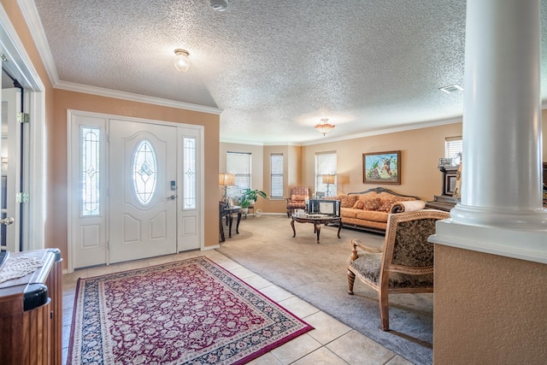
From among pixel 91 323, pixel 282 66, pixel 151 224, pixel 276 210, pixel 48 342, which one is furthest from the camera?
pixel 276 210

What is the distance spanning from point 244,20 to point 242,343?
8.20ft

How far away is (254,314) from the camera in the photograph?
7.64ft

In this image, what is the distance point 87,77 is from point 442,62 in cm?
411

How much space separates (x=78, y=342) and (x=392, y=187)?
6333 mm

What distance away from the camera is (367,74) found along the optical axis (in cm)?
300

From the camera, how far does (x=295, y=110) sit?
462 centimetres

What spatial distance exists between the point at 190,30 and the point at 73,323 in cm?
270

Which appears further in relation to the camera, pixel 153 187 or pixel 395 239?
pixel 153 187

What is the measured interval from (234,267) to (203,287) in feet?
2.25

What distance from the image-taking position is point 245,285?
2.97 meters

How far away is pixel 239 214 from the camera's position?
552 cm

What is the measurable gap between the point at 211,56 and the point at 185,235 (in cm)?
287

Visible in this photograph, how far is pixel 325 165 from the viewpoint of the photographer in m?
8.14

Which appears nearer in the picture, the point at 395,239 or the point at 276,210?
the point at 395,239

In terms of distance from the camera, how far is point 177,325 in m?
2.17

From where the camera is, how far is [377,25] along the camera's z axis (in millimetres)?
2020

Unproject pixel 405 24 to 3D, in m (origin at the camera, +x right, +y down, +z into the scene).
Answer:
(1.05, -1.26, 2.01)

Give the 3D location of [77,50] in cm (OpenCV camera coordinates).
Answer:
(-192, -129, 246)

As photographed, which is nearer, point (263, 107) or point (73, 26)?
point (73, 26)

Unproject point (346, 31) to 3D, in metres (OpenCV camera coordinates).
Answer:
(0.61, -1.26, 2.10)

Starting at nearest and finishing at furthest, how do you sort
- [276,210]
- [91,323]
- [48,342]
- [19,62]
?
1. [48,342]
2. [19,62]
3. [91,323]
4. [276,210]

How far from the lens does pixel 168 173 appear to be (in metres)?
4.05
